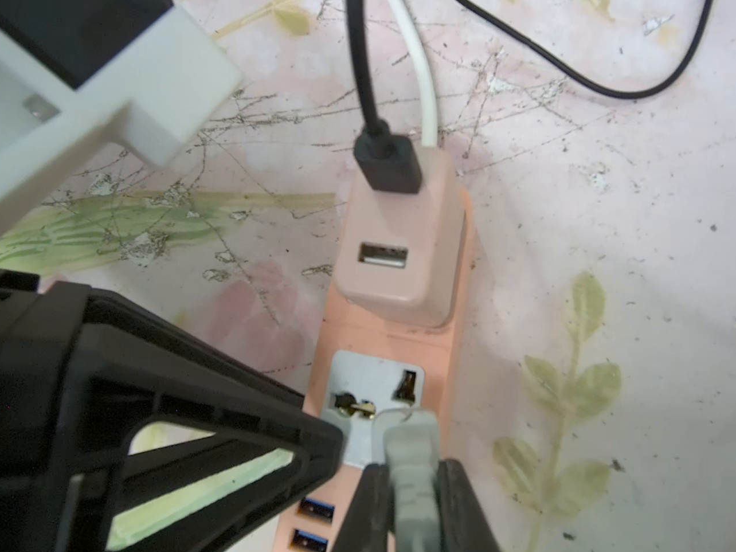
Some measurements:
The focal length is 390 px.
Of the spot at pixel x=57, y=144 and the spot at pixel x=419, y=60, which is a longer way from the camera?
spot at pixel x=419, y=60
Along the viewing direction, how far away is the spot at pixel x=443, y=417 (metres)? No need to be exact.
0.13
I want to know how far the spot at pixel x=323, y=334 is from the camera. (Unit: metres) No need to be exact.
0.15
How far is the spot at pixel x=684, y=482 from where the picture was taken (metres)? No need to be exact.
0.13
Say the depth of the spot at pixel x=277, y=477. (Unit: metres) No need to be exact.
0.12
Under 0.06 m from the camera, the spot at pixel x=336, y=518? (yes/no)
No.
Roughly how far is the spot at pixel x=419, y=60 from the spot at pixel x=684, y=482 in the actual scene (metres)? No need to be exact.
0.19
